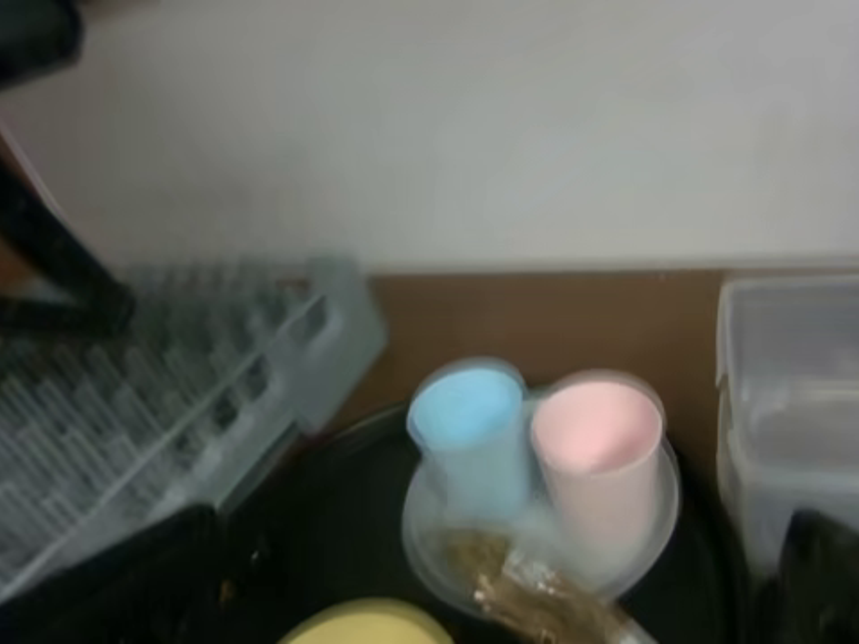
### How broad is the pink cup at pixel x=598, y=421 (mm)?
63 millimetres

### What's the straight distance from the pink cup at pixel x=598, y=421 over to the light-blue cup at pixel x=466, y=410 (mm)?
91 millimetres

